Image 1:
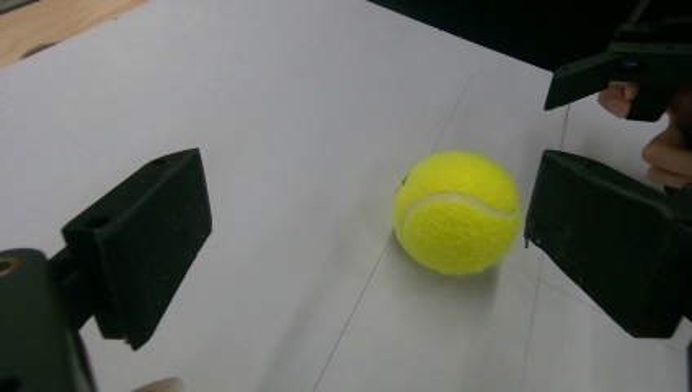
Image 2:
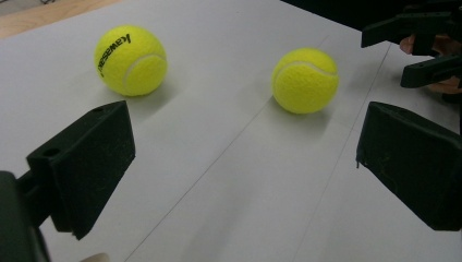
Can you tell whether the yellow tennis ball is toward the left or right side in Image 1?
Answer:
right
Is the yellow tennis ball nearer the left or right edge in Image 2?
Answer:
left
